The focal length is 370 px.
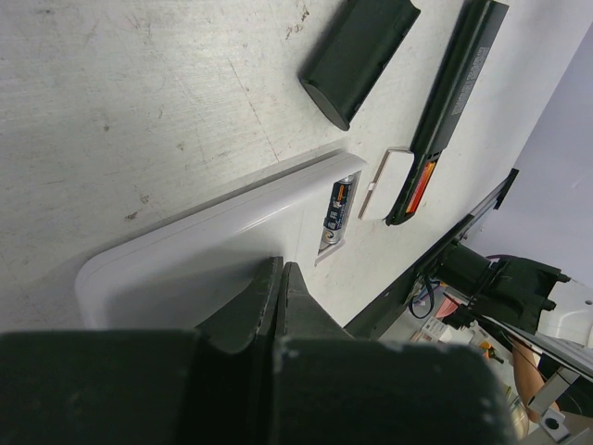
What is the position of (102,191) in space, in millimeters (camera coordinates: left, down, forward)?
(52, -10, 98)

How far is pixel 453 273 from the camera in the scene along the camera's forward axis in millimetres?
508

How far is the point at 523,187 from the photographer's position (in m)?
0.70

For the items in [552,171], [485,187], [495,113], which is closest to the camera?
[495,113]

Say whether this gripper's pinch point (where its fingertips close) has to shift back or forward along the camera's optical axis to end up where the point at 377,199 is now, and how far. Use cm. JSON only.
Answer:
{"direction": "forward", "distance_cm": 8.9}

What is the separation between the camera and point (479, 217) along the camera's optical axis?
0.65 m

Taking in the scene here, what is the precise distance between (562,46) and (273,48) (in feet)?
1.67

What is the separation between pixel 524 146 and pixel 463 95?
556 mm

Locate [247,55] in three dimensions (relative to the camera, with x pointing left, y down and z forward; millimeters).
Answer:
(14, -52, 110)

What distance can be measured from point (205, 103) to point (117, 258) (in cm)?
5.1

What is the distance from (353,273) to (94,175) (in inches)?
8.93

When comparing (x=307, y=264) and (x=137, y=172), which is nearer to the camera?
(x=137, y=172)

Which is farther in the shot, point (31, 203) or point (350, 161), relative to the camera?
point (350, 161)

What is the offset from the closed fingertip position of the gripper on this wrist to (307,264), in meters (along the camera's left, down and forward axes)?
(-0.011, 0.001, 0.026)

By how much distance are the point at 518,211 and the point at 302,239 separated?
0.73 m

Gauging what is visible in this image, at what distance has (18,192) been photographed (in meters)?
0.08

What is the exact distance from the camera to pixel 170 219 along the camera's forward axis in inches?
4.74

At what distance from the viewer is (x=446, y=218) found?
1.490 feet

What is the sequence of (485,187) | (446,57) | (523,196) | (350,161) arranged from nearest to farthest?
(350,161) → (446,57) → (485,187) → (523,196)

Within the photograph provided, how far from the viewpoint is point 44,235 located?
9.2 cm

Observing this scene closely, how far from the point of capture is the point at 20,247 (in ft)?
0.29

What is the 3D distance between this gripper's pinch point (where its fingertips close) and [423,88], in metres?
0.14

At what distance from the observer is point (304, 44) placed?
0.411ft

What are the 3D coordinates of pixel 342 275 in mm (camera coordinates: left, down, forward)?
(-36, 37, 275)

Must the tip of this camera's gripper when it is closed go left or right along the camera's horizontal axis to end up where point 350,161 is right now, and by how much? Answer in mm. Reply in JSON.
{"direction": "right", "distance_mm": 31}

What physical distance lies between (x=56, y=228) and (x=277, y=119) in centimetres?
8.0
